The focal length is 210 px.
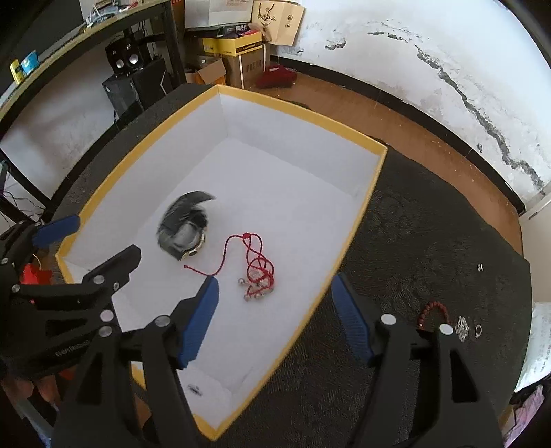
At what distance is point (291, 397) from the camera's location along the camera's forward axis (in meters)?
0.180

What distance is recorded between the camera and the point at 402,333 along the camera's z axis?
6.4 cm

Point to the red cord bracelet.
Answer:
(257,267)

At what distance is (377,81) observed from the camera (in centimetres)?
104.5

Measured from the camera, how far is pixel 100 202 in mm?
174

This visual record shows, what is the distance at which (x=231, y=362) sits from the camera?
0.647 ft

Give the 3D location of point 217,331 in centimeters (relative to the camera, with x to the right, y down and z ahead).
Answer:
(-6.7, 11.9, 21.2)

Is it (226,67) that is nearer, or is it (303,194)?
(303,194)

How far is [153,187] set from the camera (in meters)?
0.247

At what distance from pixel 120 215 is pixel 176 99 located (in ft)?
1.155

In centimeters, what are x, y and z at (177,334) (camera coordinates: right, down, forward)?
(-3.9, 4.2, 6.8)

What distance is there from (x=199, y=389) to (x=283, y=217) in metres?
0.242

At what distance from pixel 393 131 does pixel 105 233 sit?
4.520 ft

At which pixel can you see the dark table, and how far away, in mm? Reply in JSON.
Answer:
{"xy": [430, 224], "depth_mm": 276}

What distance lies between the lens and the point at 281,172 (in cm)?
30.0

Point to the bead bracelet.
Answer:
(435,310)

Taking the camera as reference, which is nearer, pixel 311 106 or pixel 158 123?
pixel 158 123

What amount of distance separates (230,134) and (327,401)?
40.6 cm

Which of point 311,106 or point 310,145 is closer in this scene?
point 310,145

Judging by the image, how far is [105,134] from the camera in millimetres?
877
